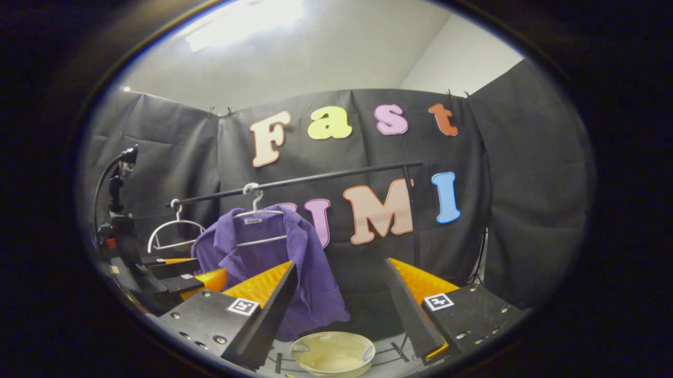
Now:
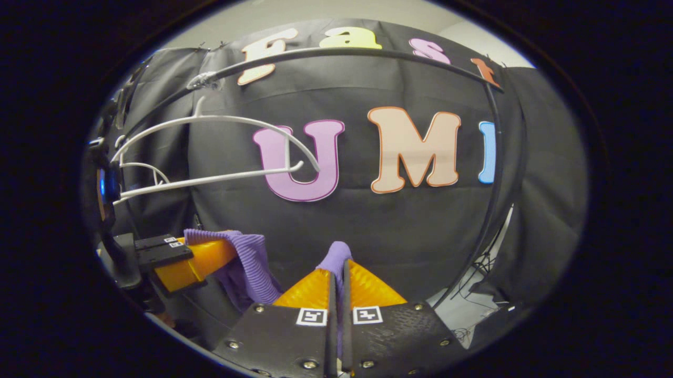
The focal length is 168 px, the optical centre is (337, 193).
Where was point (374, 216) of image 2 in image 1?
[357, 260]
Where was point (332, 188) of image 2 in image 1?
[325, 244]
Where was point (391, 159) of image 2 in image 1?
[362, 221]
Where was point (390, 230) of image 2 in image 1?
[370, 268]
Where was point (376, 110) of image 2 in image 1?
[348, 190]
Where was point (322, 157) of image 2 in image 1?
[317, 224]
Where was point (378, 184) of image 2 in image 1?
[355, 238]
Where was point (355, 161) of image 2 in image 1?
[339, 224]
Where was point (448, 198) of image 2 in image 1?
[415, 239]
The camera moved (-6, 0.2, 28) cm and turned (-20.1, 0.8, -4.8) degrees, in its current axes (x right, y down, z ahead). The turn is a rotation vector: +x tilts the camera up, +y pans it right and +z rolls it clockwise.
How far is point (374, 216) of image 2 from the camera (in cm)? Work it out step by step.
Same point in image 1: (357, 260)
Lens distortion: too large to triangulate
Depth ≈ 56.0 cm
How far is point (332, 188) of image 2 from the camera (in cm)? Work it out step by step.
Same point in image 1: (325, 244)
Lens distortion: too large to triangulate
Depth ≈ 54.3 cm
